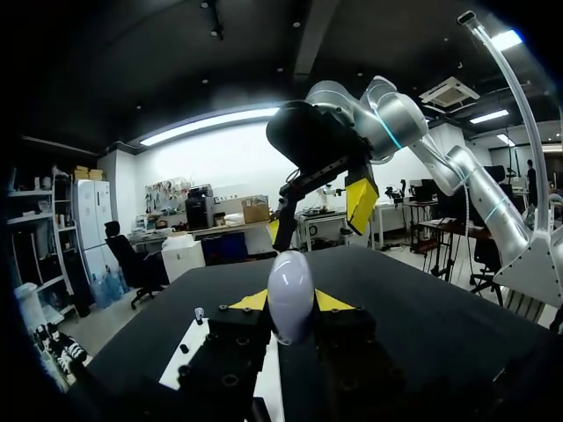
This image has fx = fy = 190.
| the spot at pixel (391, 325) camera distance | 222 millimeters |
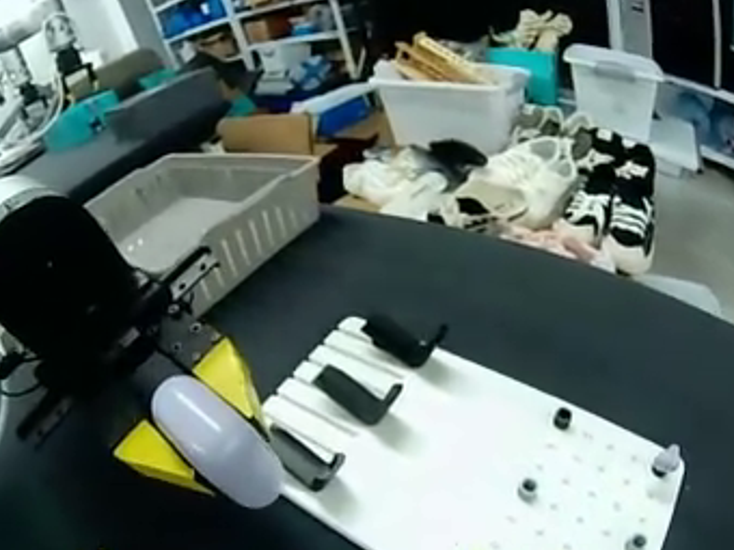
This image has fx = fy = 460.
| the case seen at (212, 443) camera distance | 127 millimeters |
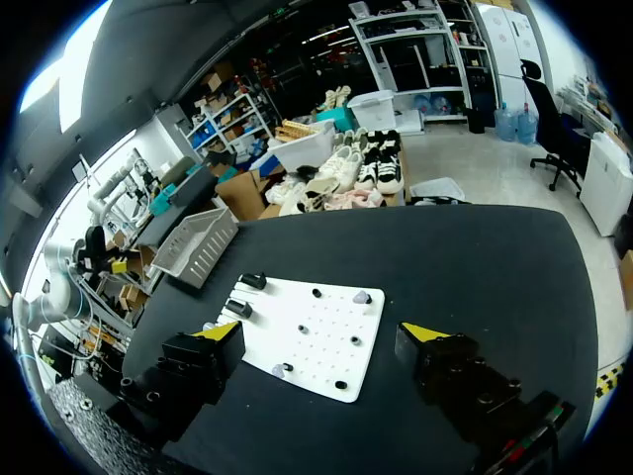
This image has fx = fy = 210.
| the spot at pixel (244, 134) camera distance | 3304 millimeters |
